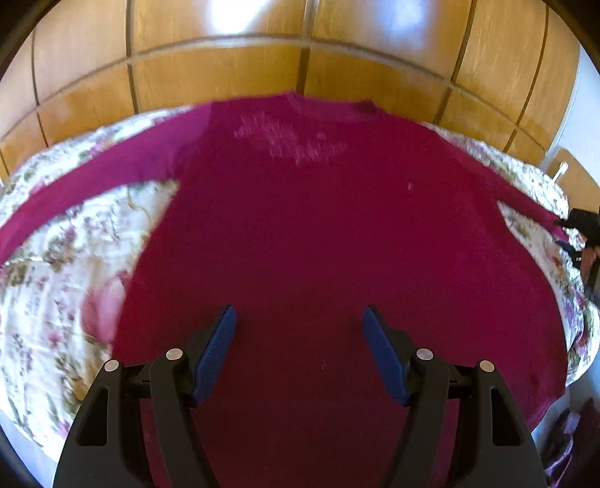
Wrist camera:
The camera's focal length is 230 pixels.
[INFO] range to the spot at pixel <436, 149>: 0.281 m
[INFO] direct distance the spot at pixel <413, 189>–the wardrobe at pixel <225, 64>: 0.446 m
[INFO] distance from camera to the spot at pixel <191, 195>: 0.171 m
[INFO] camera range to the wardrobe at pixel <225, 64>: 0.347 m
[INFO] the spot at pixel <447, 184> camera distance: 0.229 m
